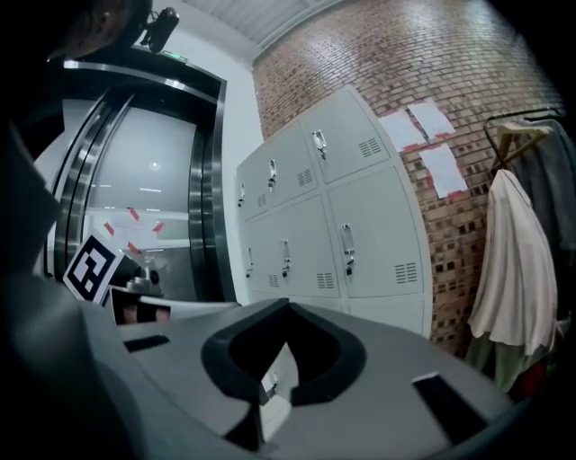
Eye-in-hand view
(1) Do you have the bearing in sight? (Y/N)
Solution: N
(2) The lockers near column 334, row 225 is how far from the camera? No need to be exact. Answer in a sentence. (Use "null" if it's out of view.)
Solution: The distance between the lens and the lockers near column 334, row 225 is 19 inches.
